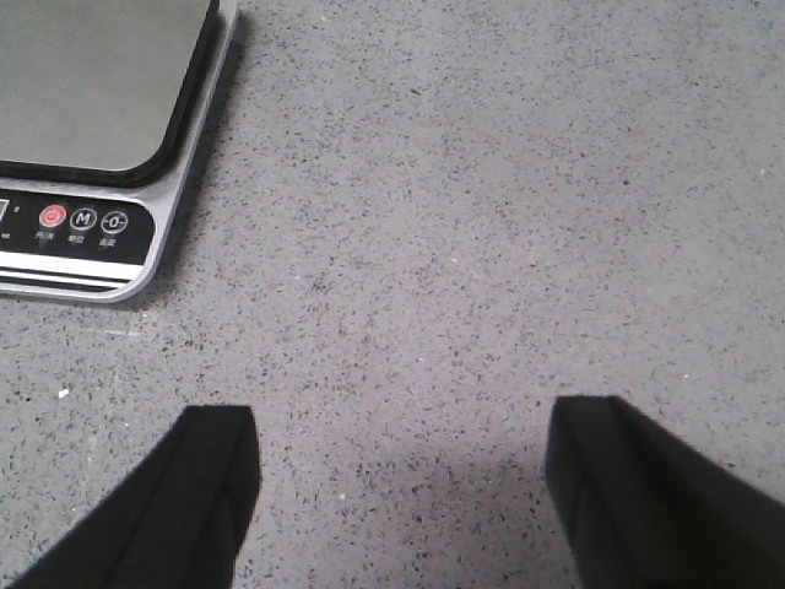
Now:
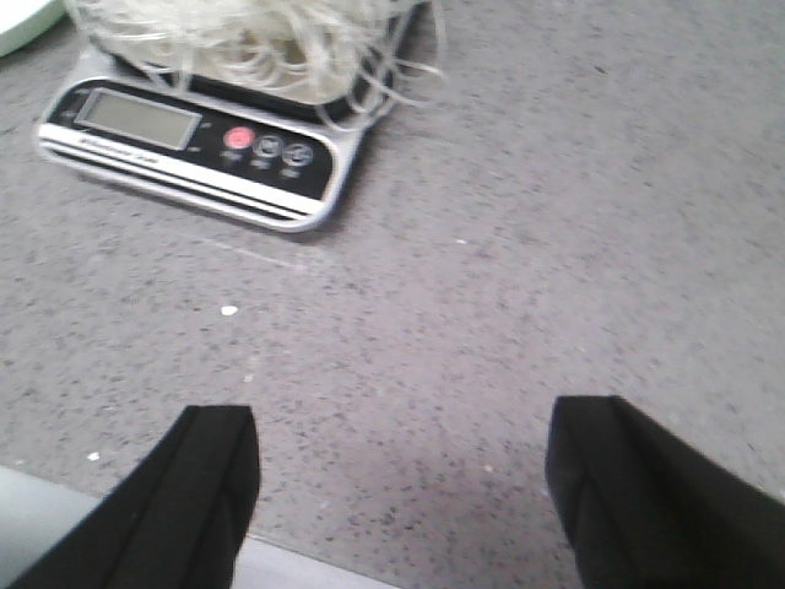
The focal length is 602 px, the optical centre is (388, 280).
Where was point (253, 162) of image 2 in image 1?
[69, 238]
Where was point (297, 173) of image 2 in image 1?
[116, 241]
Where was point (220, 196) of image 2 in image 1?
[37, 278]
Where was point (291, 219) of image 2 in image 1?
[114, 288]
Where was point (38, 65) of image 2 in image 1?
out of view
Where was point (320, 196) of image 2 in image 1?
[143, 260]
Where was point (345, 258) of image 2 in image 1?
[180, 316]
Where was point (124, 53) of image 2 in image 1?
out of view
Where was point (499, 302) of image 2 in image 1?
[340, 330]
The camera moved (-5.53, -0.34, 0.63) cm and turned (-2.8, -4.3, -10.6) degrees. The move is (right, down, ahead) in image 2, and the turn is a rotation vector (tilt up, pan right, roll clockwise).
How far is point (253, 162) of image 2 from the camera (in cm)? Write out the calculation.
In image 1: (69, 238)
Lens distortion: small
Without the rotation = (69, 238) rotated by (2.8, 4.3, 10.6) degrees = (138, 158)
Parallax in x = 138 - 253 = -115 px
Pixels from centre = 138 - 388 = -250 px
Depth = (focal length * move right - pixels from centre * move ahead) / parallax = (602 * (-5.53) - (-250) * 0.63) / (-115) = (-3329.06 - (-157.5)) / (-115) = -3171.56 / (-115) = 27.6 cm
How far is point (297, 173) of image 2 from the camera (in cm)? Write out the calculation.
In image 1: (116, 241)
Lens distortion: small
Without the rotation = (116, 241) rotated by (2.8, 4.3, 10.6) degrees = (181, 169)
Parallax in x = 181 - 297 = -116 px
Pixels from centre = 181 - 388 = -207 px
Depth = (focal length * move right - pixels from centre * move ahead) / parallax = (602 * (-5.53) - (-207) * 0.63) / (-116) = (-3329.06 - (-130.41)) / (-116) = -3198.65 / (-116) = 27.6 cm
